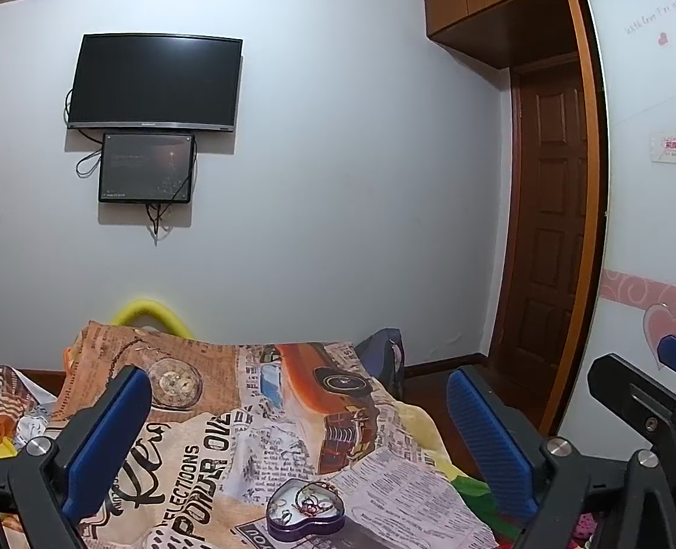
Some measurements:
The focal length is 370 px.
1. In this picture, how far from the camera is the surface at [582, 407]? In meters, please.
1.079
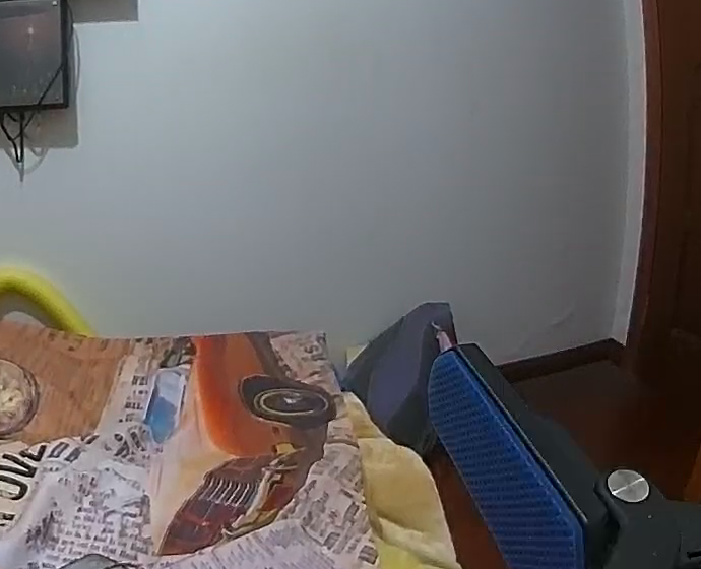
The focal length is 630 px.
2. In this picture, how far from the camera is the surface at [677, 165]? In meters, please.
1.914
